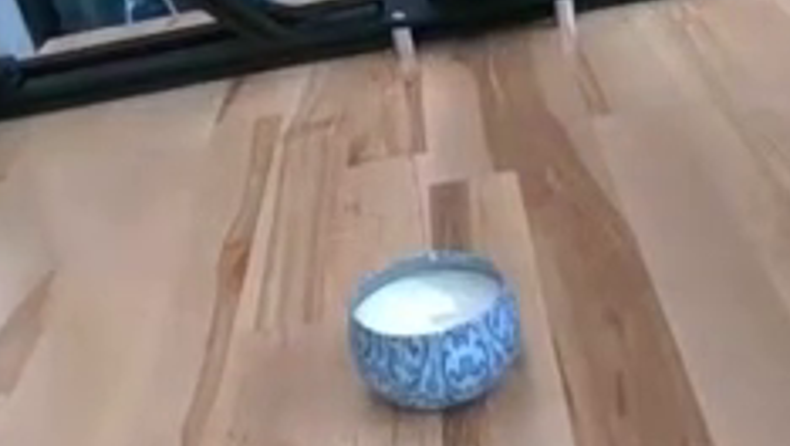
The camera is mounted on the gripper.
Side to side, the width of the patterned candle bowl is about 6.1 centimeters.
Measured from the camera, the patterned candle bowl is 40.0 centimeters away.
